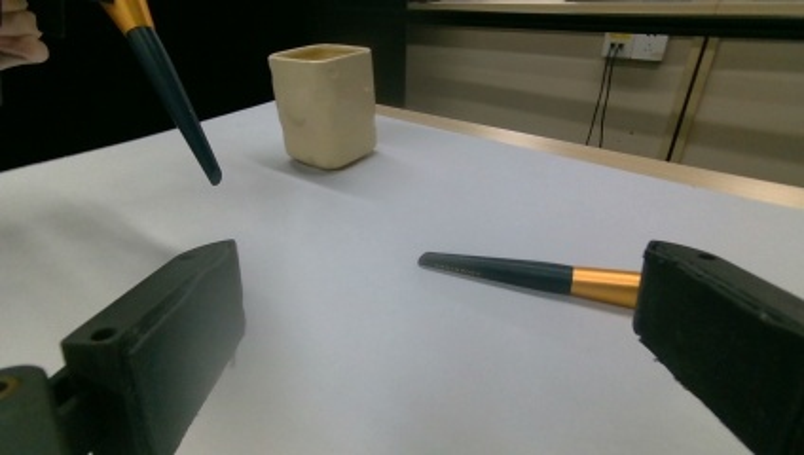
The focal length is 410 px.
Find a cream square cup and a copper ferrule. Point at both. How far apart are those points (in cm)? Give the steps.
Cream square cup: at (323, 72), depth ≈ 36.8 cm
Copper ferrule: at (609, 287), depth ≈ 23.6 cm
Gap in the image plane ≈ 25.6 cm
Depth gap = 36.8 − 23.6 = 13.2 cm
Total distance = √(gap in the image plane² + depth gap²) = √(25.6² + 13.2²) = 28.8 cm
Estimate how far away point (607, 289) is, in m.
0.237
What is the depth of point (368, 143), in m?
0.439
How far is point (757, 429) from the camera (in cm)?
6.2
